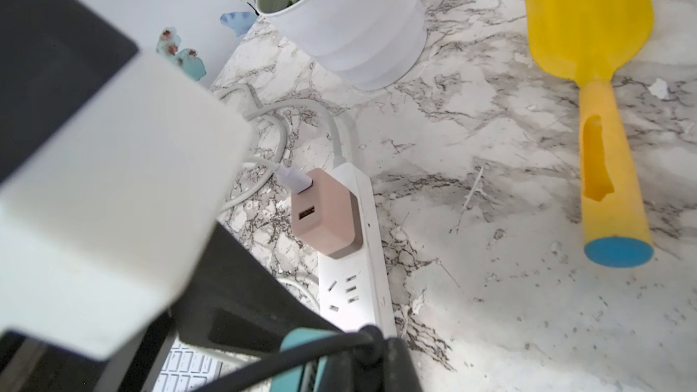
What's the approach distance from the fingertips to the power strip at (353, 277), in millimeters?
113 millimeters
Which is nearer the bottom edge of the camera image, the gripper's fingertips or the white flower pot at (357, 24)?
The gripper's fingertips
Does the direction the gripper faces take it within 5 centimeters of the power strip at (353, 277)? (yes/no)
No
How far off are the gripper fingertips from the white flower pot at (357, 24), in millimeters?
230 millimeters
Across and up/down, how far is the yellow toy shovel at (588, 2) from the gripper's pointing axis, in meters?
Right: 0.153 meters / up: 0.068 meters
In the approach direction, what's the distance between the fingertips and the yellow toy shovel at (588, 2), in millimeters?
199 millimeters
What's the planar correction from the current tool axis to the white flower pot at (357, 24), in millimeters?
Left: 3 millimeters / up: 52 millimeters
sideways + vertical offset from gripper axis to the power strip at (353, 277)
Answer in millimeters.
Left: 4 millimeters / down: 80 millimeters
